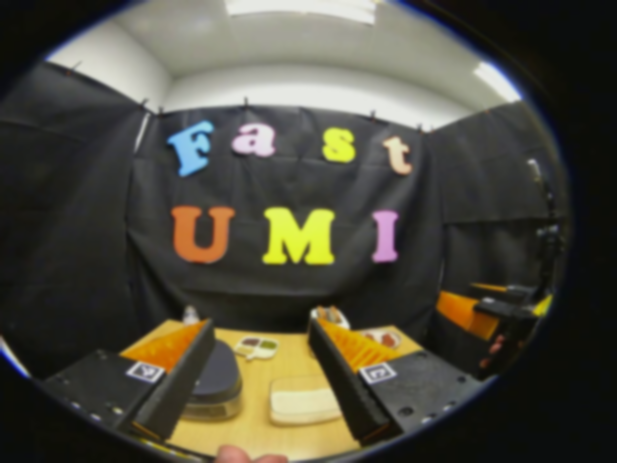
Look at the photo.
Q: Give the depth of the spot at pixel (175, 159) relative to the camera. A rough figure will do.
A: 841 mm.
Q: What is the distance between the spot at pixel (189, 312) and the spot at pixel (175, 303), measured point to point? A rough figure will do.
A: 298 mm.
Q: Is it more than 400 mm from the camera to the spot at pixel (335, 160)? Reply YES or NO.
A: YES.
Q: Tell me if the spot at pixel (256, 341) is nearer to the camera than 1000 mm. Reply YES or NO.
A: YES.
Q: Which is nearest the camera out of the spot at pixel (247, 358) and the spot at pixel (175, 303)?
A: The spot at pixel (247, 358).
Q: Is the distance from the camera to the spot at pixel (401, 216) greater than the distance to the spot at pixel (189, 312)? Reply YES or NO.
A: YES.
